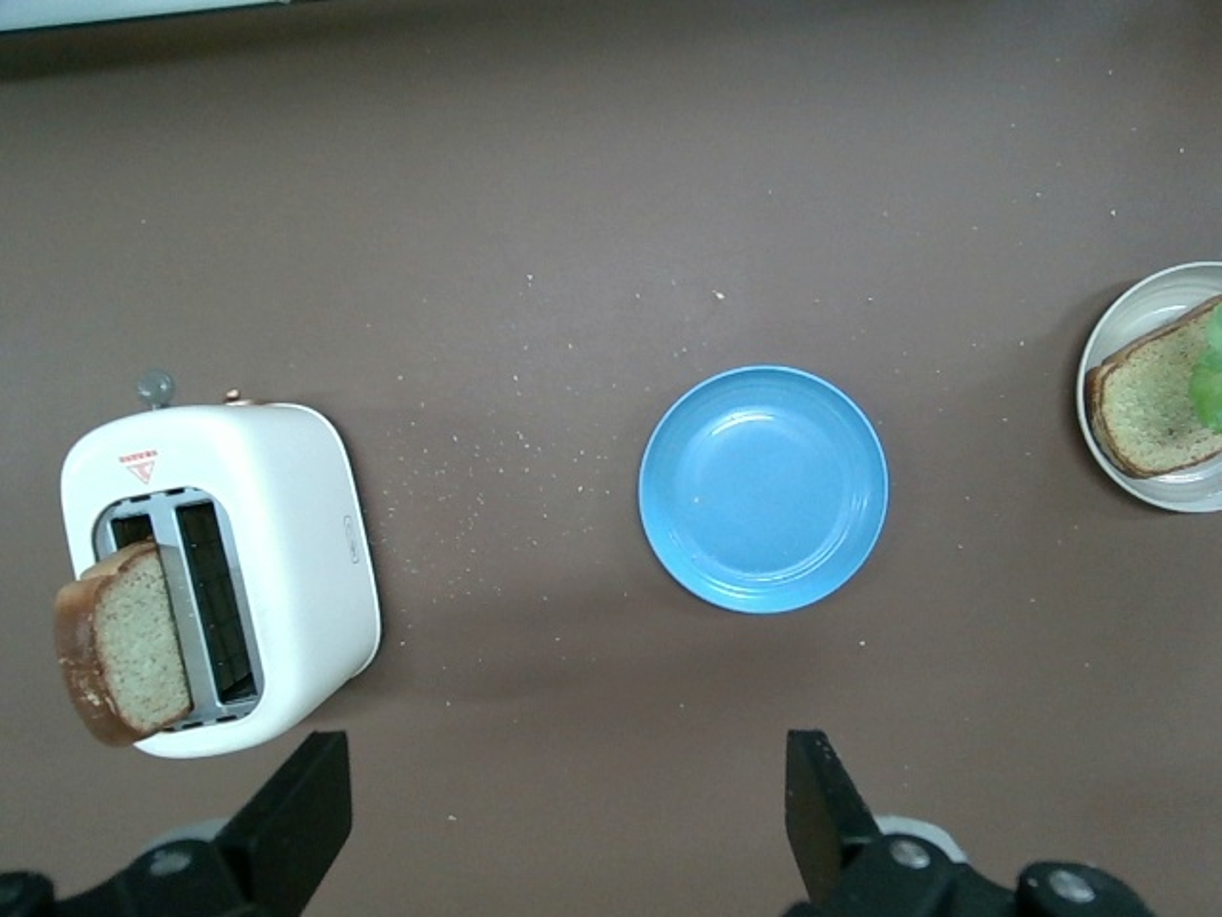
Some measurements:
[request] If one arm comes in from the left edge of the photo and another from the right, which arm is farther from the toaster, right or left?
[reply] Right.
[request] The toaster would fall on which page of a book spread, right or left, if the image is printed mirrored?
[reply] Right.
